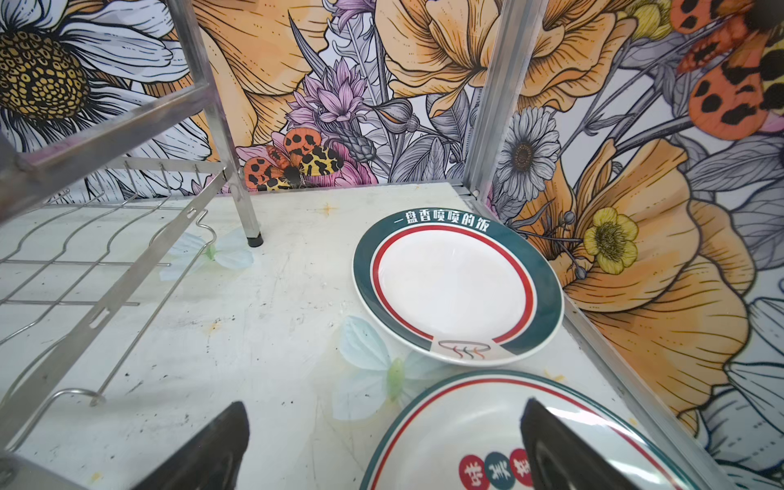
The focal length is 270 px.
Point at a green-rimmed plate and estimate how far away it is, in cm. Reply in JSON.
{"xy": [455, 284], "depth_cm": 28.8}
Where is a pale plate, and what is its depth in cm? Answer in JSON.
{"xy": [450, 444], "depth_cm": 18.5}
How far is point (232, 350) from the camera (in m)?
0.224
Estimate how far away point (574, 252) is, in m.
0.342
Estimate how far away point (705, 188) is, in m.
0.219
